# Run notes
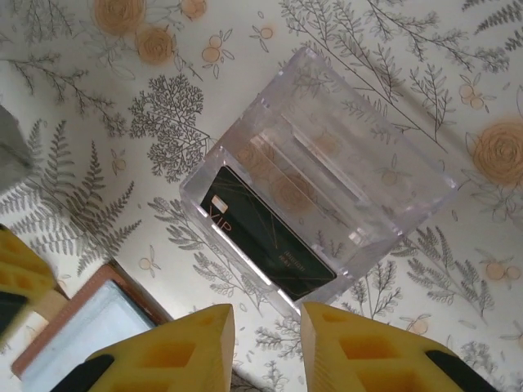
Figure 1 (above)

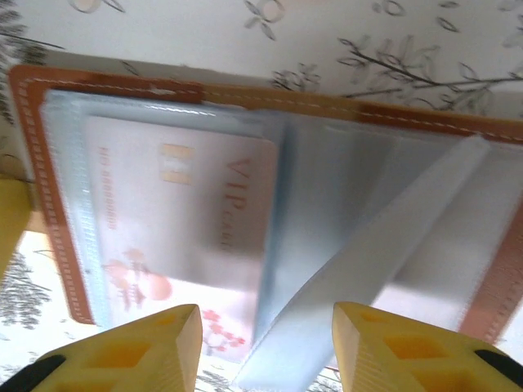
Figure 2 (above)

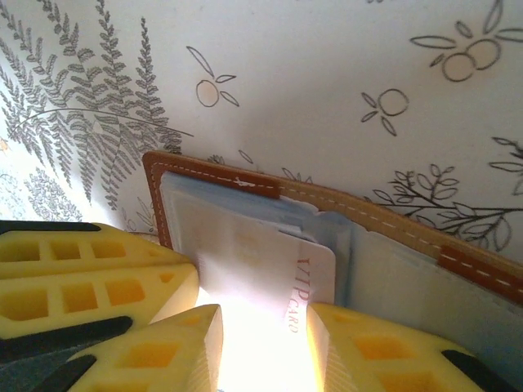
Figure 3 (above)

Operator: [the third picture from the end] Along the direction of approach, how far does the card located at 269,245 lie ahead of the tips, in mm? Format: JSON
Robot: {"value_mm": 86}
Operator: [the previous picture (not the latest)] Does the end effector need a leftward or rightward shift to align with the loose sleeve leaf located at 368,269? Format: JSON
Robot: {"value": "right"}
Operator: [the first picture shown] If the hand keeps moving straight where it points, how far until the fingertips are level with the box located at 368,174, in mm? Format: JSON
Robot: {"value_mm": 130}
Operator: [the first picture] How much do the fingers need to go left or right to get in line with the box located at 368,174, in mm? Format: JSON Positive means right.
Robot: {"right_mm": 70}
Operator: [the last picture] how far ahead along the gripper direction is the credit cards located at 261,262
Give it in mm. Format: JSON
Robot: {"value_mm": 10}
